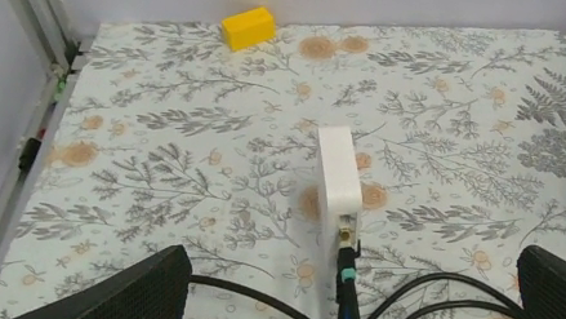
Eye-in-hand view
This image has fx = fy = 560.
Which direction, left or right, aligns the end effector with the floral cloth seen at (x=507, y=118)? right
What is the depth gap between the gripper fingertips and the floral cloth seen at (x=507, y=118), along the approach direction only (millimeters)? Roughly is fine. about 312 mm
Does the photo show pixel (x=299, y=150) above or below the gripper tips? above
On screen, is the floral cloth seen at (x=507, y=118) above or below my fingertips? above
